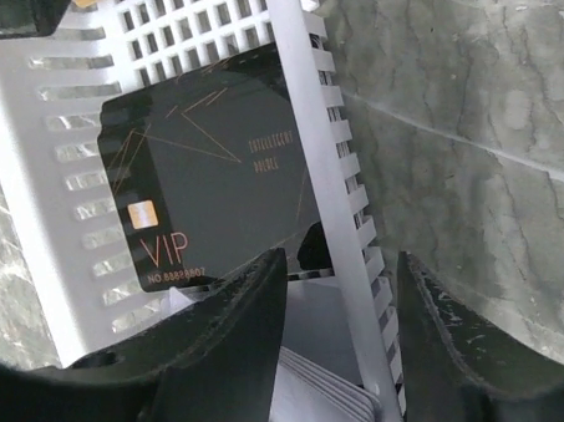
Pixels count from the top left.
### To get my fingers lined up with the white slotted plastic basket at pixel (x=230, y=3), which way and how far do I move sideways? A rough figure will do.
The left/right displacement of the white slotted plastic basket relative to the tool tip is 0.03 m to the left.

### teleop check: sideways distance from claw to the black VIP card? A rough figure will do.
The left-right offset of the black VIP card with respect to the end effector is 0.04 m to the left.

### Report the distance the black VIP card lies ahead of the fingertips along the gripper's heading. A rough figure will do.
The gripper's remaining advance to be level with the black VIP card is 0.04 m.

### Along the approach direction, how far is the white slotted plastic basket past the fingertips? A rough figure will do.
The white slotted plastic basket lies ahead of the gripper tips, along the gripper axis, by 0.07 m.

